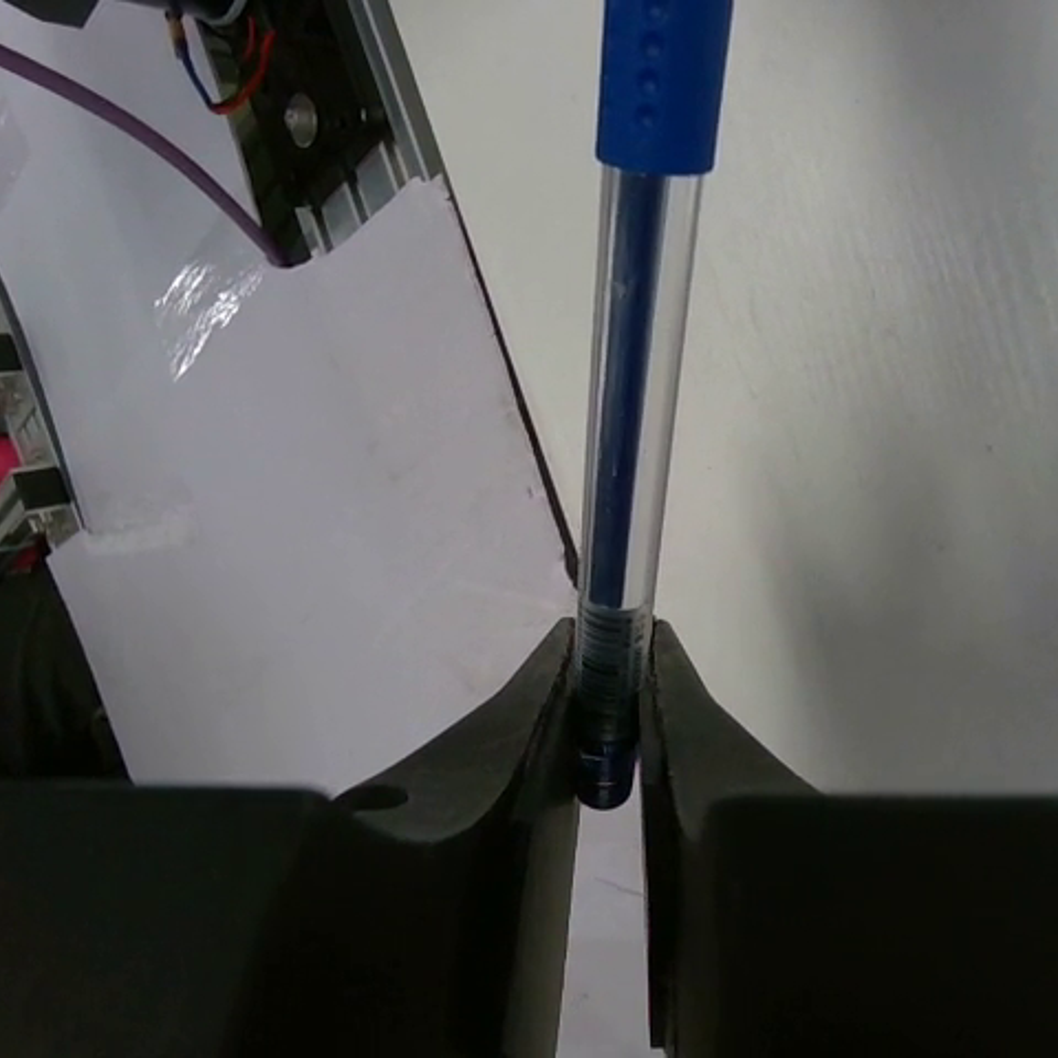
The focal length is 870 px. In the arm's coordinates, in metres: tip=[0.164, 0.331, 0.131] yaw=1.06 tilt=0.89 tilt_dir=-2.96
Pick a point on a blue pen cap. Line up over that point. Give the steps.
Blue pen cap: at (664, 45)
Where the gripper would land: (892, 524)
Gap right in the image ≈ 0.043 m (as if seen from straight overhead; perspective puts the point's pixel left of the landing spot)
Gap up in the image ≈ 0.075 m
Image right, in the arm's axes = (cos(yaw), sin(yaw)) = (cos(1.06), sin(1.06)) = (0.489, 0.872)
Image up, in the arm's axes = (-sin(yaw), cos(yaw)) = (-0.872, 0.489)
Move = gap right × image right + gap up × image up = 0.043 × (0.489, 0.872) + 0.075 × (-0.872, 0.489) = (-0.044, 0.074) m
Target = tip + move = (0.164, 0.331) + (-0.044, 0.074) = (0.120, 0.405) m
Distance to move = √((-0.044)² + 0.074²) = 0.086 m
Already lined up (within 0.02 m)? 0.086 ≥ 0.02, so no
